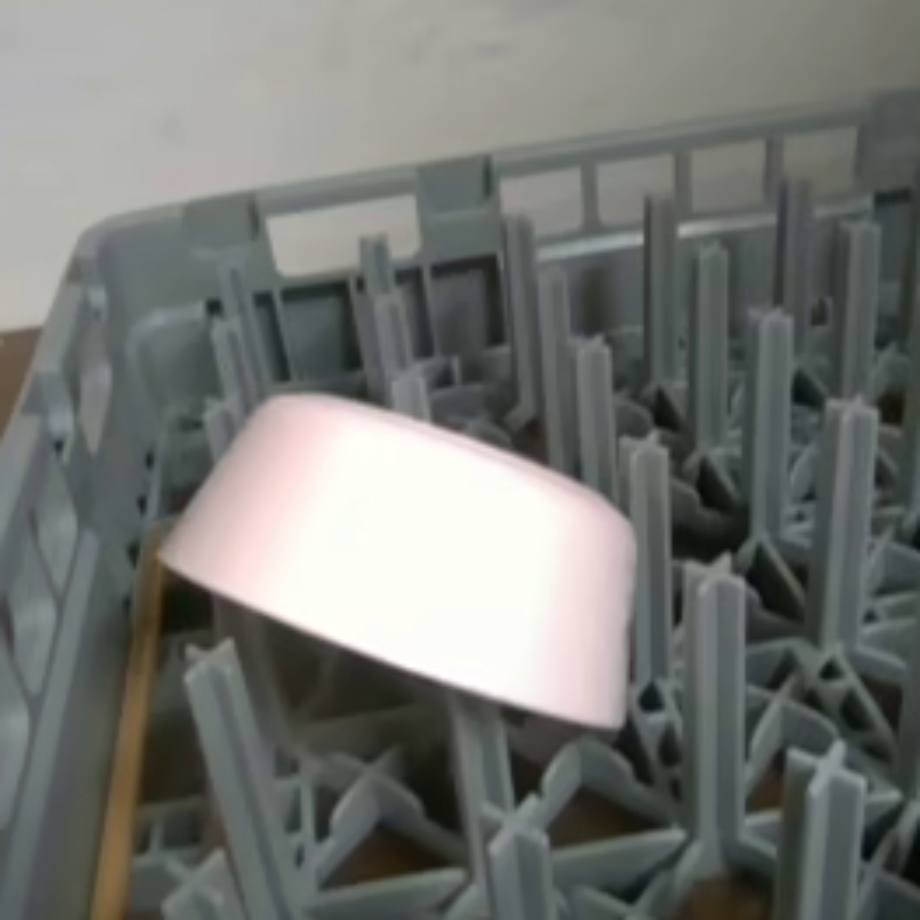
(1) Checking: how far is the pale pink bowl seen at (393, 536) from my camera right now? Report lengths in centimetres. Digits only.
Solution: 23.6
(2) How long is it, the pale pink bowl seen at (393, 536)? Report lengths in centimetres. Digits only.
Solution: 10.1
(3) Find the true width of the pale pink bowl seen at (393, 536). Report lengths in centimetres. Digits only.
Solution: 5.1
